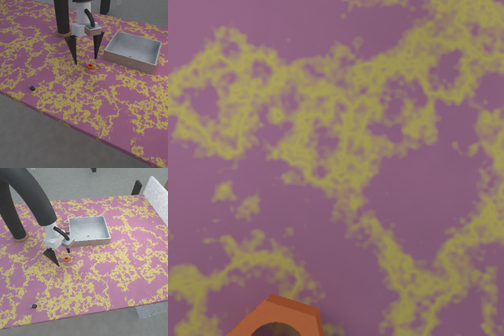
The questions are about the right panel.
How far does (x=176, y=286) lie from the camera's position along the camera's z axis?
195 millimetres

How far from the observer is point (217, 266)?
7.65 inches

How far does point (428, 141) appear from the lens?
19.3 cm

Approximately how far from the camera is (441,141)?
0.193 m

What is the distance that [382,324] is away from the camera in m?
0.191

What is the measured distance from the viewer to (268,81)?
196 mm

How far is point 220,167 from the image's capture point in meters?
0.196

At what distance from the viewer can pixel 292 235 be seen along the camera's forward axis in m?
0.194
